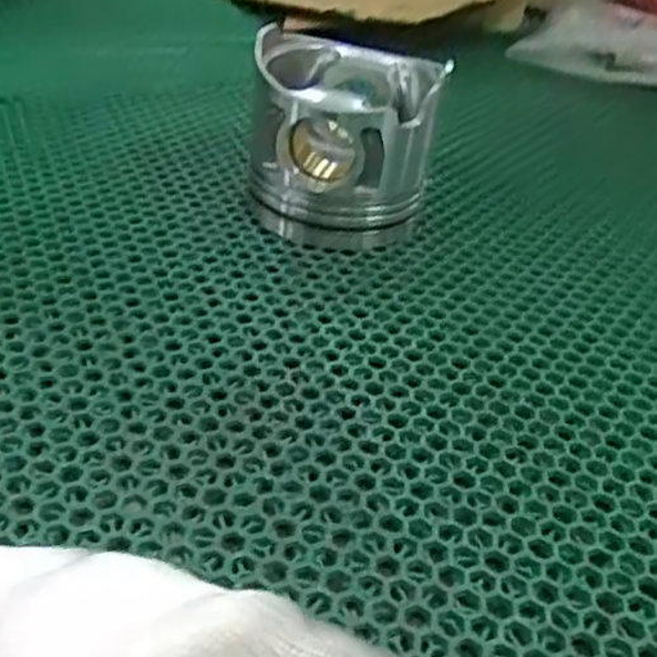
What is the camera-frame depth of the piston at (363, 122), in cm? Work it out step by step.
Opposite edges: (356, 46), (312, 247)
Actual size across the view ≈ 12.6 cm
Size in pixels = √((356 - 312)² + (247 - 46)²) = 206 px
Focal length ≈ 800 px
Distance from the camera = focal length × actual size / size in pixels = 800 × 12.6 / 206 = 48.9 cm
